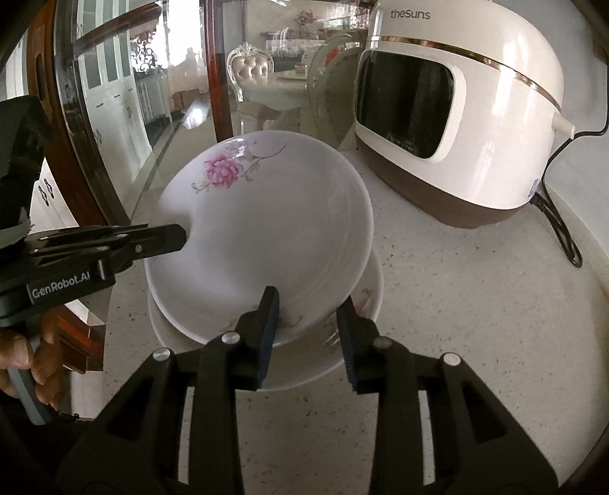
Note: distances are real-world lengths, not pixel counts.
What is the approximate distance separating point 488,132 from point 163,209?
0.22 m

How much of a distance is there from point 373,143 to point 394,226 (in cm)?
7.3

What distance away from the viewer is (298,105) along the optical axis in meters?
0.39

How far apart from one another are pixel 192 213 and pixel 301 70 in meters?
0.35

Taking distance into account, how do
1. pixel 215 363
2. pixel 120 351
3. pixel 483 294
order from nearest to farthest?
1. pixel 215 363
2. pixel 120 351
3. pixel 483 294

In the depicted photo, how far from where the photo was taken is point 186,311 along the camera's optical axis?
11.4 centimetres

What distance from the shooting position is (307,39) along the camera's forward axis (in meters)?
0.30

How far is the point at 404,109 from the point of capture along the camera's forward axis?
0.15 meters

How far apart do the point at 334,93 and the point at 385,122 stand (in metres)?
0.30

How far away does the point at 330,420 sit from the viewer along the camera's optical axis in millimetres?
89

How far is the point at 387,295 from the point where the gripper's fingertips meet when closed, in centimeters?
5.0

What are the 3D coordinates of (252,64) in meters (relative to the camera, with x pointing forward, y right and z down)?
(0.304, -0.092, -0.291)

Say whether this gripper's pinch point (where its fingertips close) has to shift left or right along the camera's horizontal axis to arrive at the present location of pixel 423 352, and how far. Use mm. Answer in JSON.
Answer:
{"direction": "right", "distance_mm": 65}

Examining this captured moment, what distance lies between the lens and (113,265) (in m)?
0.10

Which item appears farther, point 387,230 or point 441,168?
point 387,230

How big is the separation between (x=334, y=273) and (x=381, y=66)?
17.5 centimetres

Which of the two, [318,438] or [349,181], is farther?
[349,181]

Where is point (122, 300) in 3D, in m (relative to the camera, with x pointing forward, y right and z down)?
(0.132, -0.140, 0.046)

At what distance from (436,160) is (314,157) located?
0.09 metres

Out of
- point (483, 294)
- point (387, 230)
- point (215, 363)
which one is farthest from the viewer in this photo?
point (387, 230)

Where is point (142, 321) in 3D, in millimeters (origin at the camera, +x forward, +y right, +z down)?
(122, -111, 56)

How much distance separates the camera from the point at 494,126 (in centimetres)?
10.0

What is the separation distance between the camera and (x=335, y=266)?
4.46 inches

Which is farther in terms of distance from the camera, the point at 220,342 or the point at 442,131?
the point at 442,131

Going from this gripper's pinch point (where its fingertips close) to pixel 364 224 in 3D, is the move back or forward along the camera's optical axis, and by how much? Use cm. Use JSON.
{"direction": "back", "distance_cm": 2.3}

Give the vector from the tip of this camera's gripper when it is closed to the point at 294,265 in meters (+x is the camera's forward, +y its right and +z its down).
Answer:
(0.002, -0.009, -0.021)

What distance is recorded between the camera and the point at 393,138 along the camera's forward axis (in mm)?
165
